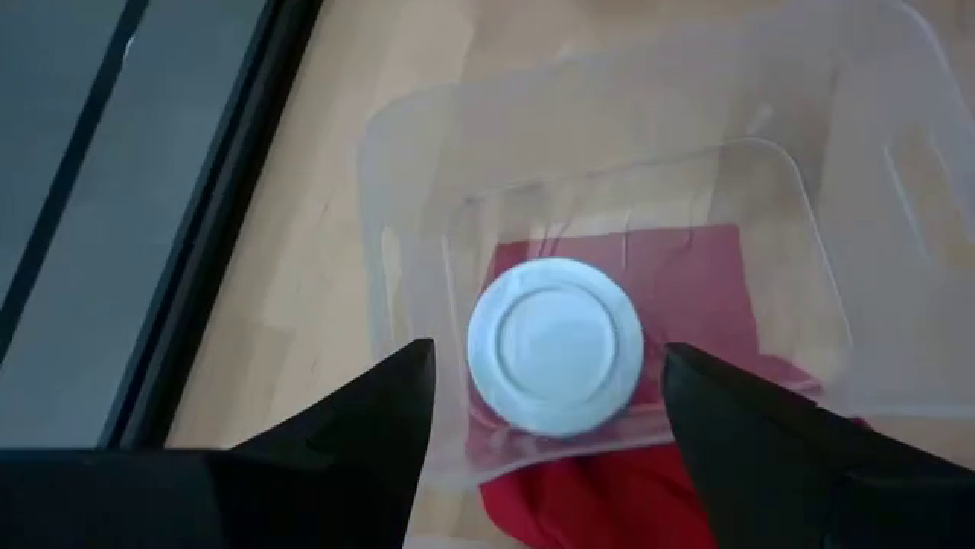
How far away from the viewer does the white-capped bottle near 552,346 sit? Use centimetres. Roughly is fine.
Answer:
12
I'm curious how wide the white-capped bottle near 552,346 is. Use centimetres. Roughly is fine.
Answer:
4
